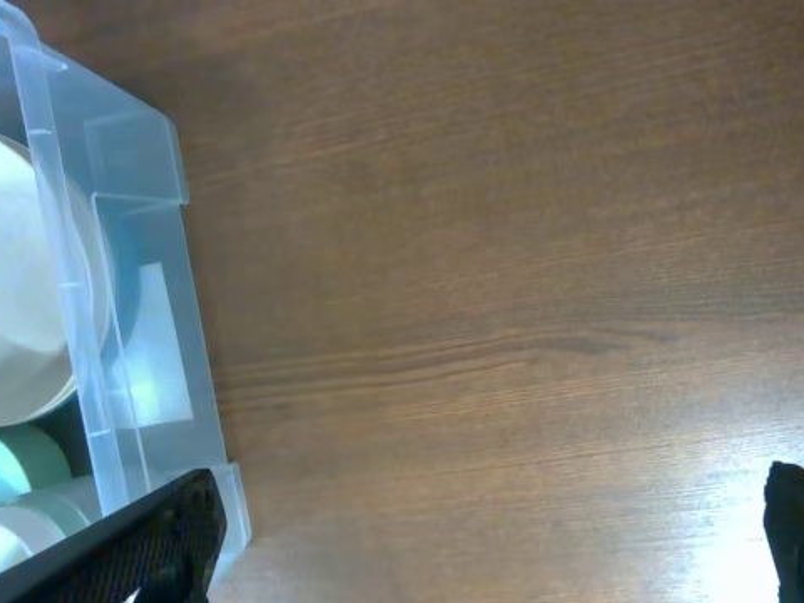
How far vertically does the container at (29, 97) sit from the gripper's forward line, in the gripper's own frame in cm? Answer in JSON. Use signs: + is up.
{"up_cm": 5.0}
